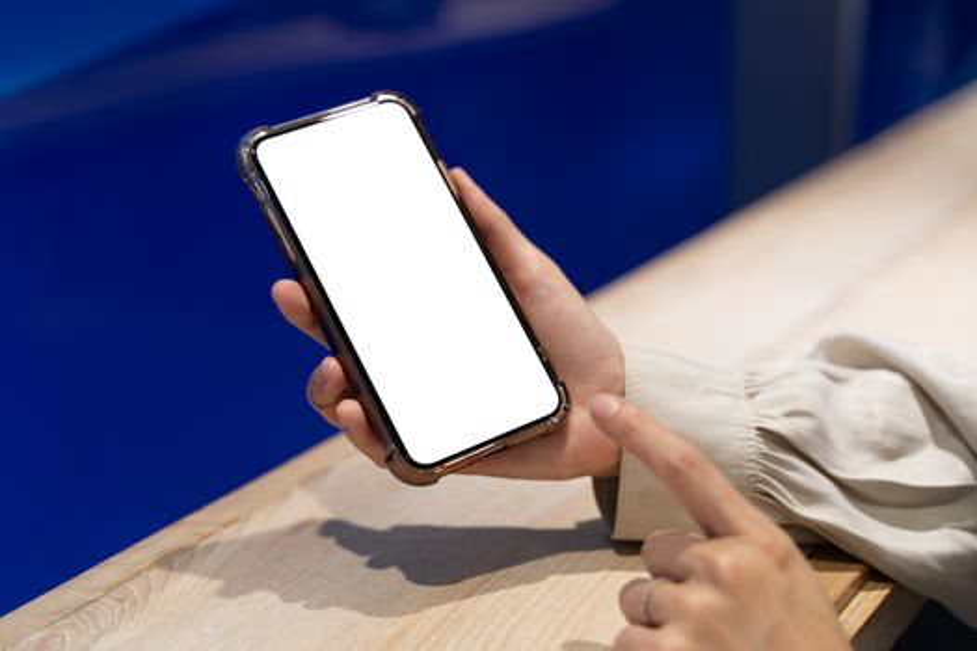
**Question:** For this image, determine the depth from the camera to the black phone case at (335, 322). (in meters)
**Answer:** 0.687m from the camera.

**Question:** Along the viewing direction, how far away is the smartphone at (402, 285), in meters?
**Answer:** Its depth is about 0.706m.

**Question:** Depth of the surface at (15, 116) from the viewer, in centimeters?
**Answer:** Estimated at 87.2cm.

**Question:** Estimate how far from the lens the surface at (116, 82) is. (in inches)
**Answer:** Close to 36.5in.

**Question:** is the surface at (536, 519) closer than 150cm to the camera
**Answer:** yes

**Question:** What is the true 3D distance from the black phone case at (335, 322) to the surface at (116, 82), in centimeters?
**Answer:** Estimated: 29.7cm.

